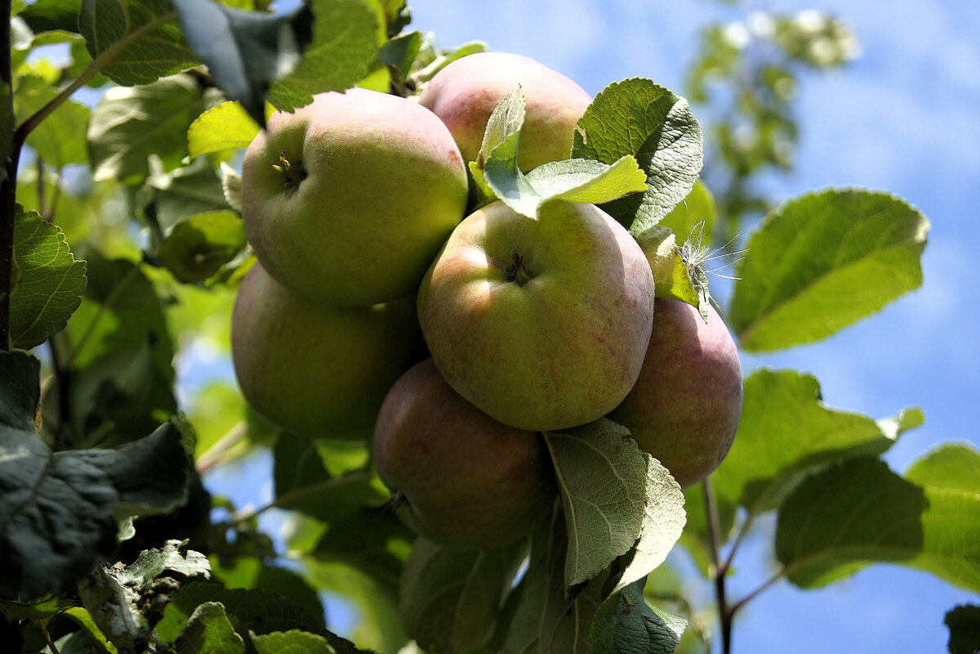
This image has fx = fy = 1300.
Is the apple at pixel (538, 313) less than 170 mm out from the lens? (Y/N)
N
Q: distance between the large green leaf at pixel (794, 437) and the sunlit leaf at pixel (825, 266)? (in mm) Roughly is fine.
About 68 mm, straight-line.
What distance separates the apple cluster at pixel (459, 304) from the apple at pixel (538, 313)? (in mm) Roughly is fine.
Around 22 mm, point to point.
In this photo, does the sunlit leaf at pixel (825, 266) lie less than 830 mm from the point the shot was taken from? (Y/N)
Y
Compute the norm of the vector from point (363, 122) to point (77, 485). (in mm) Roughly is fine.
Looks like 125 mm.
